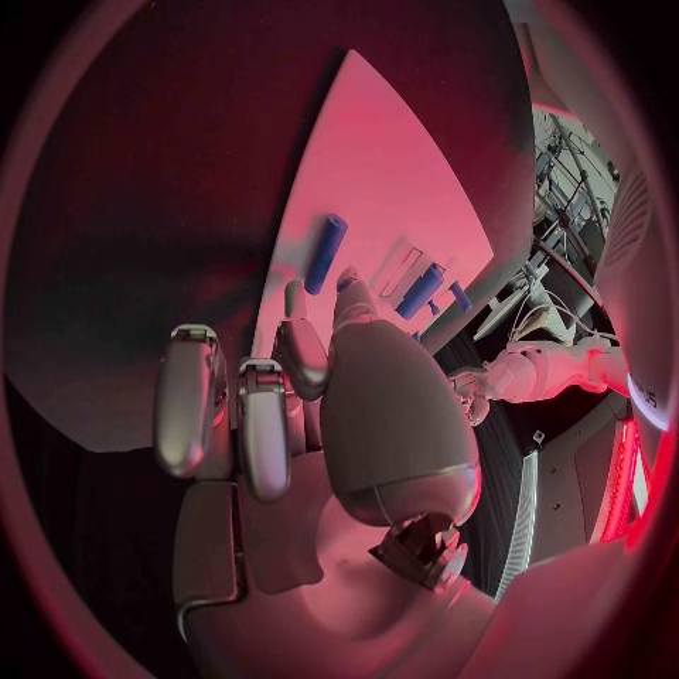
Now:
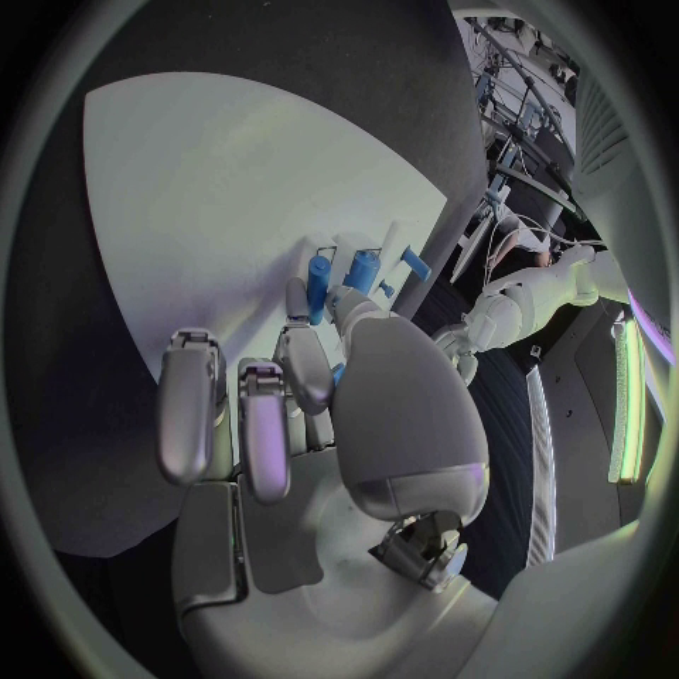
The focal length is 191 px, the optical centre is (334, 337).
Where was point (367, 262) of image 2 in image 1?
[436, 274]
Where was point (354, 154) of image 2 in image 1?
[448, 196]
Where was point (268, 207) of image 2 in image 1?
[395, 203]
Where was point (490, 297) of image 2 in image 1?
[511, 354]
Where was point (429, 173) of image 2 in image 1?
[486, 228]
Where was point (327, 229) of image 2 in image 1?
[416, 238]
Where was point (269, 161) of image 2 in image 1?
[408, 176]
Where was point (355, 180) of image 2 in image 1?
[443, 213]
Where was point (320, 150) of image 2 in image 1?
[433, 184]
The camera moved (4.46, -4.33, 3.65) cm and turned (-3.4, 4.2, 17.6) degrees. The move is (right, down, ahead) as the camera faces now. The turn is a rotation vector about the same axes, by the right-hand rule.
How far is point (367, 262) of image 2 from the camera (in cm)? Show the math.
Same point in image 1: (436, 274)
Lens distortion: too large to triangulate
Estimated depth ≈ 14.3 cm
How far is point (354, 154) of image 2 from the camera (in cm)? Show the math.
Same point in image 1: (448, 196)
Lens distortion: too large to triangulate
Estimated depth ≈ 10.3 cm
